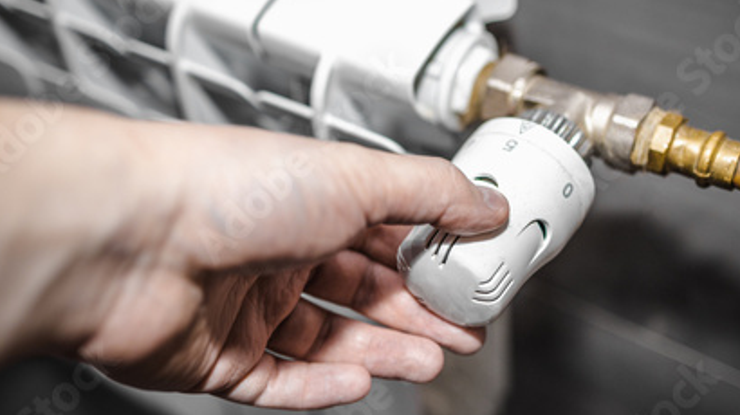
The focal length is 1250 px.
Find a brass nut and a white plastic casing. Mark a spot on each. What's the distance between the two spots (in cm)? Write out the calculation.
Brass nut: pixel (663, 141), depth ≈ 46.5 cm
White plastic casing: pixel (526, 235), depth ≈ 44.3 cm
Offset across the image ≈ 6.4 cm
Depth offset = 46.5 − 44.3 = 2.2 cm
Distance = √(offset across the image² + depth offset²) = √(6.4² + 2.2²) = 6.8 cm
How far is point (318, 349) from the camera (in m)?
0.53
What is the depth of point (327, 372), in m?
0.51
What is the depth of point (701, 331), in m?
0.60
